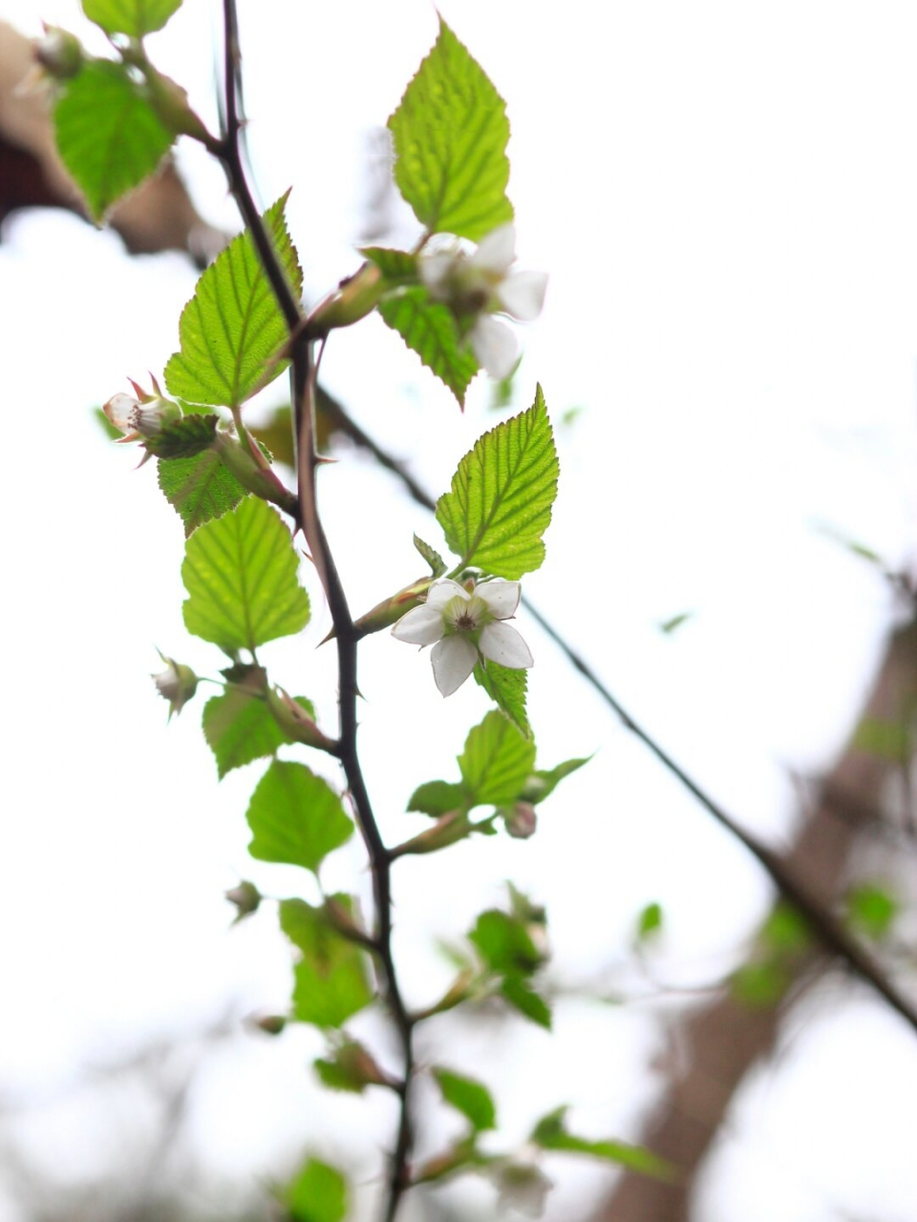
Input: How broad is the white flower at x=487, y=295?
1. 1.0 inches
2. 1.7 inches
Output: 1
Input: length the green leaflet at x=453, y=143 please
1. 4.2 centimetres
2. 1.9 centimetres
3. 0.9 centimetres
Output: 1
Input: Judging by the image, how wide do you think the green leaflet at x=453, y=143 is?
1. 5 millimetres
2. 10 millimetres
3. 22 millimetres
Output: 3
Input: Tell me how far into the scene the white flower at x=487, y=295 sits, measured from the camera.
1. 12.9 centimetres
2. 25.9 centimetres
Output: 2
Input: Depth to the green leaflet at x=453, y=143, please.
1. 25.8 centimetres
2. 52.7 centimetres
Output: 1
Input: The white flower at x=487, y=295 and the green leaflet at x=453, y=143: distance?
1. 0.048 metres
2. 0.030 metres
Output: 2
